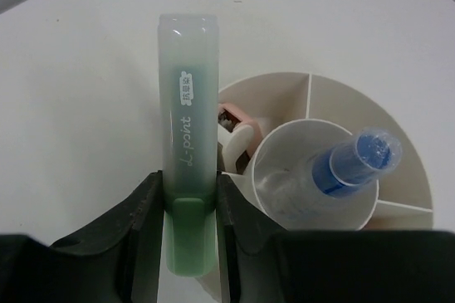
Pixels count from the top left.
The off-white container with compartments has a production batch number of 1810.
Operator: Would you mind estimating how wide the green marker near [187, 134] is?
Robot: 2.2cm
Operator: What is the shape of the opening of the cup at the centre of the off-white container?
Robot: Round
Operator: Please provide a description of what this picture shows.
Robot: A black gripper holds a translucent green object with white lettering above a pale surface, beside a round off-white container with compartments holding a clear and blue object and other small items.
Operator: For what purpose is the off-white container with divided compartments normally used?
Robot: Organizing small items
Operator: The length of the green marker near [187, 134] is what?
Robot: 11.1cm
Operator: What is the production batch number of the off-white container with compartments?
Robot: The production batch number of the container is 1810.
